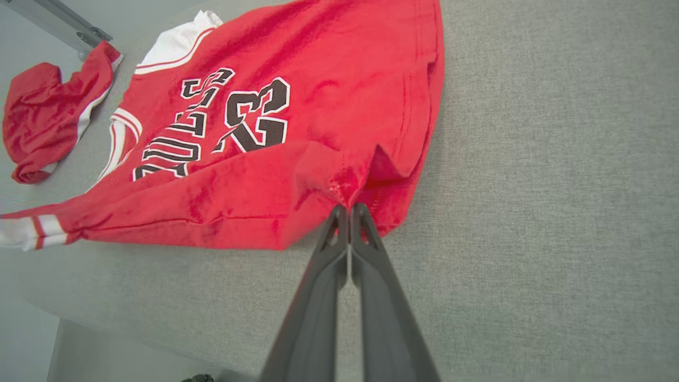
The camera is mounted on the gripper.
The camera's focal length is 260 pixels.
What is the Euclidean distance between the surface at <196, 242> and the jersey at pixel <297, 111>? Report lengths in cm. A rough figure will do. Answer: My estimate is 15 centimeters.
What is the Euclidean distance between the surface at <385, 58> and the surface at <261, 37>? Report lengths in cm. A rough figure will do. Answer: My estimate is 15 centimeters.
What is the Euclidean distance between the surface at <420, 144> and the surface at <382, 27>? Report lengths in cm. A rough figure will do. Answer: My estimate is 13 centimeters.
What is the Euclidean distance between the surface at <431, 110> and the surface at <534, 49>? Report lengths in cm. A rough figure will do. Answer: My estimate is 11 centimeters.
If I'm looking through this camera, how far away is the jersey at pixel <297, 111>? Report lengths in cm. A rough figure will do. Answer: The depth is 24 centimeters.
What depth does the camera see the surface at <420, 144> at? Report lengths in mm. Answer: I'd say 185 millimeters.
